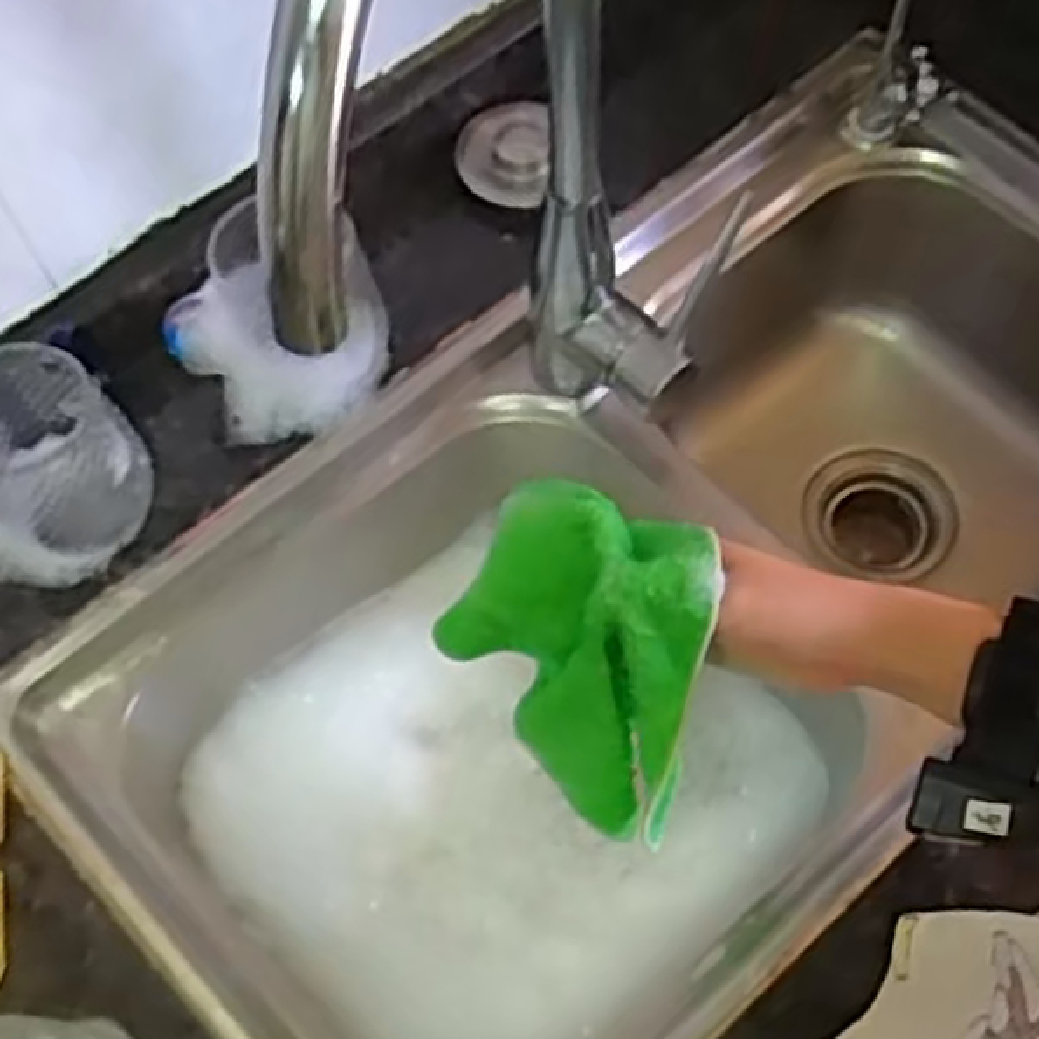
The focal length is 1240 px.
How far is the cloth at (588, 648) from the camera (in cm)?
56.8
